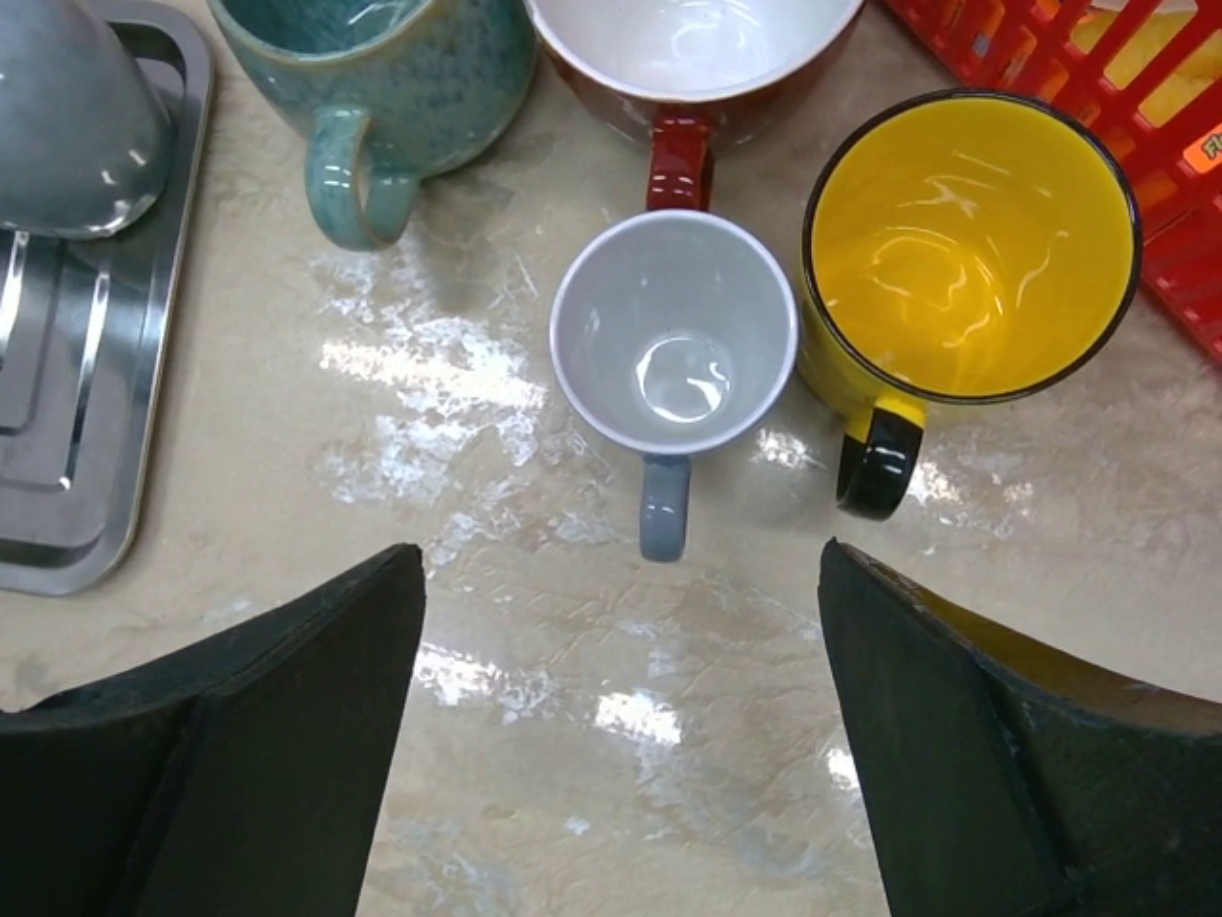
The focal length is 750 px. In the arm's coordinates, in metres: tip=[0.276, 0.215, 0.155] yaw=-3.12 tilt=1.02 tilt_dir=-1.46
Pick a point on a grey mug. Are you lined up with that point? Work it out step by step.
Grey mug: at (86, 148)
Going straight down, the gripper lands at: (659, 565)
Offset right in the picture ≈ -0.213 m
Offset up in the picture ≈ 0.155 m
Picture right, in the arm's axes = (cos(yaw), sin(yaw)) = (cos(-3.12), sin(-3.12)) = (-1.000, -0.022)
Picture up, in the arm's axes = (-sin(yaw), cos(yaw)) = (0.022, -1.000)
Move = offset right × picture right + offset up × picture up = -0.213 × (-1.000, -0.022) + 0.155 × (0.022, -1.000) = (0.216, -0.150) m
Target = tip + move = (0.276, 0.215) + (0.216, -0.150) = (0.492, 0.065) m
Length of the move = √(0.216² + (-0.150)²) = 0.263 m
Lined up (within 0.02 m)? 0.263 ≥ 0.02, so no
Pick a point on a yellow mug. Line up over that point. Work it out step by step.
Yellow mug: at (974, 230)
Going straight down, the gripper lands at: (659, 565)
Offset right in the picture ≈ 0.105 m
Offset up in the picture ≈ 0.113 m
Picture right, in the arm's axes = (cos(yaw), sin(yaw)) = (cos(-3.12), sin(-3.12)) = (-1.000, -0.022)
Picture up, in the arm's axes = (-sin(yaw), cos(yaw)) = (0.022, -1.000)
Move = offset right × picture right + offset up × picture up = 0.105 × (-1.000, -0.022) + 0.113 × (0.022, -1.000) = (-0.103, -0.115) m
Target = tip + move = (0.276, 0.215) + (-0.103, -0.115) = (0.173, 0.100) m
Length of the move = √((-0.103)² + (-0.115)²) = 0.154 m
Already lined up (within 0.02 m)? 0.154 ≥ 0.02, so no
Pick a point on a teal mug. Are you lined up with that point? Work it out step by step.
Teal mug: at (401, 90)
Going straight down, the gripper lands at: (659, 565)
Offset right in the picture ≈ -0.081 m
Offset up in the picture ≈ 0.154 m
Picture right, in the arm's axes = (cos(yaw), sin(yaw)) = (cos(-3.12), sin(-3.12)) = (-1.000, -0.022)
Picture up, in the arm's axes = (-sin(yaw), cos(yaw)) = (0.022, -1.000)
Move = offset right × picture right + offset up × picture up = -0.081 × (-1.000, -0.022) + 0.154 × (0.022, -1.000) = (0.084, -0.152) m
Target = tip + move = (0.276, 0.215) + (0.084, -0.152) = (0.360, 0.063) m
Length of the move = √(0.084² + (-0.152)²) = 0.174 m
Lined up (within 0.02 m)? 0.174 ≥ 0.02, so no
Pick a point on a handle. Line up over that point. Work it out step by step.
Handle: at (358, 228)
Going straight down, the gripper lands at: (659, 565)
Offset right in the picture ≈ -0.100 m
Offset up in the picture ≈ 0.112 m
Picture right, in the arm's axes = (cos(yaw), sin(yaw)) = (cos(-3.12), sin(-3.12)) = (-1.000, -0.022)
Picture up, in the arm's axes = (-sin(yaw), cos(yaw)) = (0.022, -1.000)
Move = offset right × picture right + offset up × picture up = -0.100 × (-1.000, -0.022) + 0.112 × (0.022, -1.000) = (0.102, -0.110) m
Target = tip + move = (0.276, 0.215) + (0.102, -0.110) = (0.378, 0.105) m
Length of the move = √(0.102² + (-0.110)²) = 0.150 m
Already lined up (within 0.02 m)? 0.150 ≥ 0.02, so no
